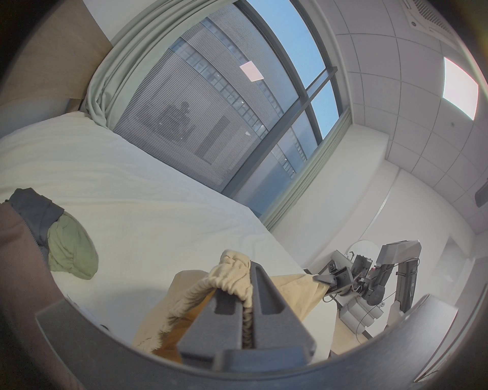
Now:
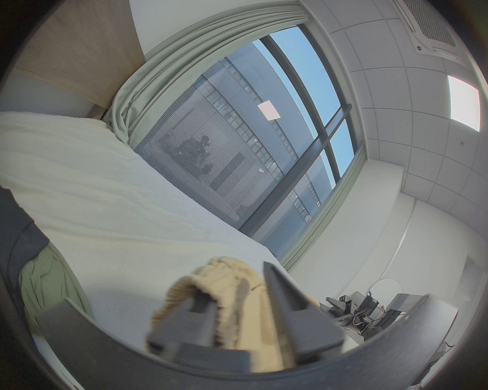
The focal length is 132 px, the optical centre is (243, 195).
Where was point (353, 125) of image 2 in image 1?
[339, 88]
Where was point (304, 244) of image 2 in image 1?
[285, 204]
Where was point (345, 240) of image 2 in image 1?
[325, 201]
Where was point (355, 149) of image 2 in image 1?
[340, 112]
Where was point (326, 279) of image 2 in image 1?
[306, 237]
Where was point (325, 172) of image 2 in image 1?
[306, 134]
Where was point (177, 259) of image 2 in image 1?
[155, 214]
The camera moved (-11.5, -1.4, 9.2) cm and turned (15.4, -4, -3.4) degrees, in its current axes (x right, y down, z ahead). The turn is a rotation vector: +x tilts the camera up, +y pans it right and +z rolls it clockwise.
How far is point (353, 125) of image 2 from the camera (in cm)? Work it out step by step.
Match in image 1: (339, 88)
Lens distortion: too large to triangulate
Estimated depth ≈ 164.9 cm
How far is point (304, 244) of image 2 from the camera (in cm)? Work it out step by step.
Match in image 1: (285, 204)
Lens distortion: too large to triangulate
Estimated depth ≈ 170.1 cm
